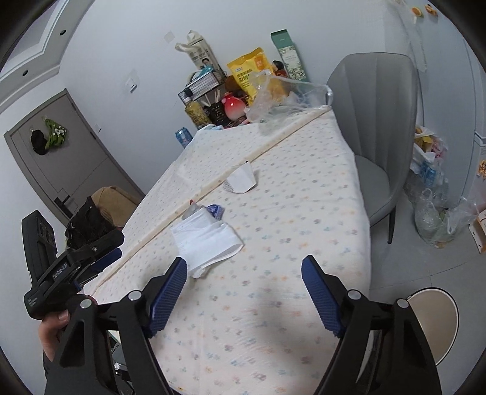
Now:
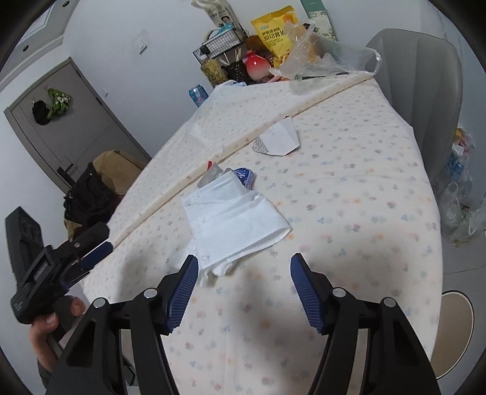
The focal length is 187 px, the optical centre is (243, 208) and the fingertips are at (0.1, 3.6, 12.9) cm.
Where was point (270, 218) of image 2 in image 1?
[230, 238]
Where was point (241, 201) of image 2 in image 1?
[211, 228]
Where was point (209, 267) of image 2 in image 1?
[189, 272]
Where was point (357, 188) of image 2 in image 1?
[292, 212]
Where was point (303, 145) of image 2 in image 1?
[260, 183]
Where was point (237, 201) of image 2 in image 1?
[208, 228]
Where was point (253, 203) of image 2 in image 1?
[219, 229]
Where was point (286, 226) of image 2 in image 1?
[240, 242]
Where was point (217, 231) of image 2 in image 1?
[195, 249]
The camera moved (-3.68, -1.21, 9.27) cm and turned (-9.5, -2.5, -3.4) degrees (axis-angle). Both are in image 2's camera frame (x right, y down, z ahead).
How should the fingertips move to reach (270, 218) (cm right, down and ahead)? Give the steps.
Same point in image 1: (230, 238)
Lens distortion: small
With the camera's turn undone = (230, 238) rotated by (9.5, 2.5, 3.4) degrees = (237, 206)
Shift in x = 237 - 270 = -33 px
Pixels from centre = 237 - 243 = -6 px
Depth = (focal length * move right - pixels from centre * move ahead) / shift = (187 * (-3.68) - (-6) * 9.27) / (-33) = (-688.16 - (-55.62)) / (-33) = -632.54 / (-33) = 19.2 cm
Right of the camera = (x - centre x) * depth / focal length = (270 - 243) * 19.2 / 187 = 2.8 cm
Down from the camera = (y - centre y) * depth / focal length = (218 - 208) * 19.2 / 187 = 1.0 cm
Offset = (right, down, depth) - fingertips = (2.8, 1.0, 19.2) - (0.1, 3.6, 12.9) = (2.7, -2.6, 6.3) cm
If I closed now, would that point be between the fingertips? no
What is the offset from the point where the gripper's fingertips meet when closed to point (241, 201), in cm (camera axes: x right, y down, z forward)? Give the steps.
Same point in image 1: (211, 228)
Lens distortion: small
With the camera's turn undone = (211, 228) rotated by (9.5, 2.5, 3.4) degrees = (219, 195)
Shift in x = 219 - 241 = -22 px
Pixels from centre = 219 - 243 = -24 px
Depth = (focal length * move right - pixels from centre * move ahead) / shift = (187 * (-3.68) - (-24) * 9.27) / (-22) = (-688.16 - (-222.48)) / (-22) = -465.68 / (-22) = 21.2 cm
Right of the camera = (x - centre x) * depth / focal length = (241 - 243) * 21.2 / 187 = -0.2 cm
Down from the camera = (y - centre y) * depth / focal length = (201 - 208) * 21.2 / 187 = -0.8 cm
Offset = (right, down, depth) - fingertips = (-0.2, -0.8, 21.2) - (0.1, 3.6, 12.9) = (-0.3, -4.4, 8.3) cm
If I closed now, would that point be between the fingertips? no
